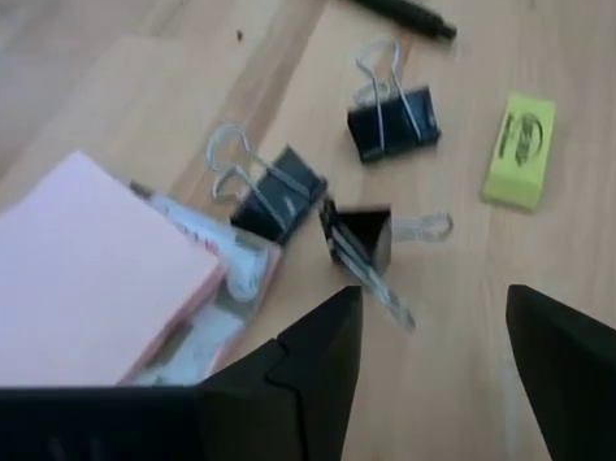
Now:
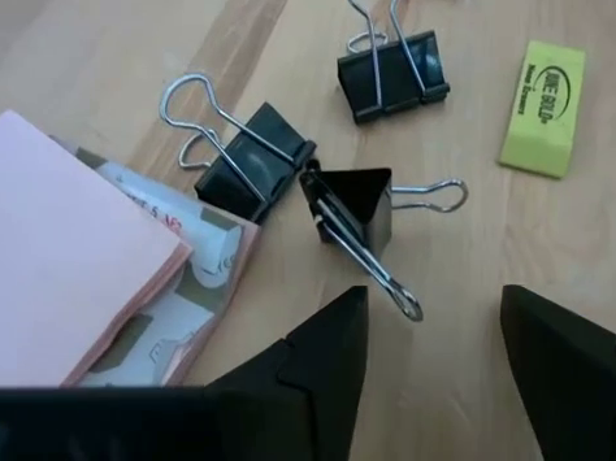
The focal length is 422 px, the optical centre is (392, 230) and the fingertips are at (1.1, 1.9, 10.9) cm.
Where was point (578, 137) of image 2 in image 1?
[548, 175]
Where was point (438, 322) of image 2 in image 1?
[429, 332]
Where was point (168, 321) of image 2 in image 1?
[206, 329]
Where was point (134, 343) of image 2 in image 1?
[179, 347]
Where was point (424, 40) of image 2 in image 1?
[420, 94]
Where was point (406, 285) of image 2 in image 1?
[402, 301]
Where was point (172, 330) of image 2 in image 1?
[209, 336]
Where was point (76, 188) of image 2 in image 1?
[131, 218]
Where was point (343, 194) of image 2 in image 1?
[352, 224]
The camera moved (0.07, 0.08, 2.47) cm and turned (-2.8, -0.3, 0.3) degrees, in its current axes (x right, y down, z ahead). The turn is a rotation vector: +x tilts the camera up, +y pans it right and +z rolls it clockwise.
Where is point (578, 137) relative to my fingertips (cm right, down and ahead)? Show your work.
Match in image 1: (548, 175)
Lens distortion: small
Without the rotation = (548, 175) rotated by (2.8, 0.3, -0.3) degrees = (551, 153)
Shift in x = 551 - 578 = -27 px
Pixels from centre = 551 - 392 = 159 px
Depth = (focal length · move right - pixels from centre · move ahead) / shift = (422 · 0.07 - 159 · 2.47) / (-27) = (29.54 - 392.73) / (-27) = -363.19 / (-27) = 13.5 cm
Right of the camera = (x - centre x) · depth / focal length = (578 - 392) · 13.5 / 422 = 6.0 cm
Down from the camera = (y - centre y) · depth / focal length = (137 - 230) · 13.5 / 422 = -3.0 cm
From the fingertips = (right, down, depth) - fingertips = (6.0, -3.0, 13.5) - (1.1, 1.9, 10.9) = (4.9, -4.9, 2.6) cm
If I closed now, would that point be between the fingertips? no
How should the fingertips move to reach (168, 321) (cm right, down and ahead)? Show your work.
Match in image 1: (206, 329)
Lens distortion: small
Without the rotation = (206, 329) rotated by (2.8, 0.3, -0.3) degrees = (211, 308)
Shift in x = 211 - 168 = 43 px
Pixels from centre = 211 - 392 = -181 px
Depth = (focal length · move right - pixels from centre · move ahead) / shift = (422 · 0.07 - (-181) · 2.47) / 43 = (29.54 - (-447.07)) / 43 = 476.61 / 43 = 11.1 cm
Right of the camera = (x - centre x) · depth / focal length = (168 - 392) · 11.1 / 422 = -5.9 cm
Down from the camera = (y - centre y) · depth / focal length = (321 - 230) · 11.1 / 422 = 2.4 cm
From the fingertips = (right, down, depth) - fingertips = (-5.9, 2.4, 11.1) - (1.1, 1.9, 10.9) = (-7.0, 0.5, 0.2) cm
If I closed now, would that point be between the fingertips? no
